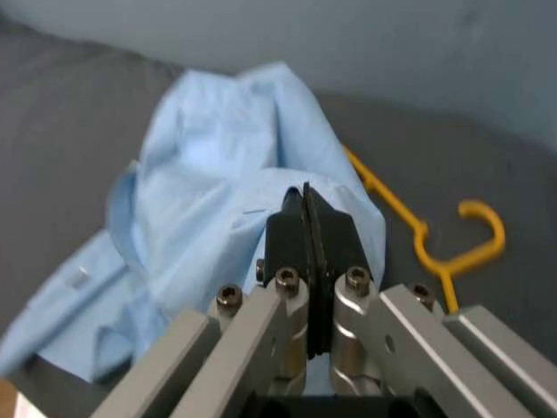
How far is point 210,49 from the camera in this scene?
0.701m

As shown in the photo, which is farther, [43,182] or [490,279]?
[43,182]

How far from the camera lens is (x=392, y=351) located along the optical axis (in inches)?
3.01

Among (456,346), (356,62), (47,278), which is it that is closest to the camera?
(456,346)

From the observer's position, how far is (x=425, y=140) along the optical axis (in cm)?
50.1

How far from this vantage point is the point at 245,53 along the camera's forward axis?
66.2cm

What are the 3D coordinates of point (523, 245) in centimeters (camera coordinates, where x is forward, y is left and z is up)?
(38.4, -32.5, -3.7)

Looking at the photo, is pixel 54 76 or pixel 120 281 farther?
pixel 54 76

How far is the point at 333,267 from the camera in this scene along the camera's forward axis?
0.099m

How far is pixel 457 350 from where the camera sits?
2.52 inches

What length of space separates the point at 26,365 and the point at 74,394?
98 millimetres

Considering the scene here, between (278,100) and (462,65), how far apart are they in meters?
0.328

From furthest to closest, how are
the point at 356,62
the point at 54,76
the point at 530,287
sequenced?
the point at 54,76, the point at 356,62, the point at 530,287

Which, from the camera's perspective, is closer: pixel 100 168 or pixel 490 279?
pixel 490 279

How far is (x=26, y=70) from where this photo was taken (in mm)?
777

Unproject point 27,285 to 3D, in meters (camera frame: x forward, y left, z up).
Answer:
(0.446, 0.393, -0.089)

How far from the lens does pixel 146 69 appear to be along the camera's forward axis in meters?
0.718

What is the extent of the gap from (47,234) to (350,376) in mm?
573

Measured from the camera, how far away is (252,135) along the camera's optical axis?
0.383 meters

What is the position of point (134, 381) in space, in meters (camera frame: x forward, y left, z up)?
(0.062, 0.031, -0.028)

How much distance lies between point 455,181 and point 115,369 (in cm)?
51.8

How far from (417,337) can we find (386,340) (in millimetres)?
12

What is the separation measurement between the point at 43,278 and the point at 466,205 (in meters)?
0.645
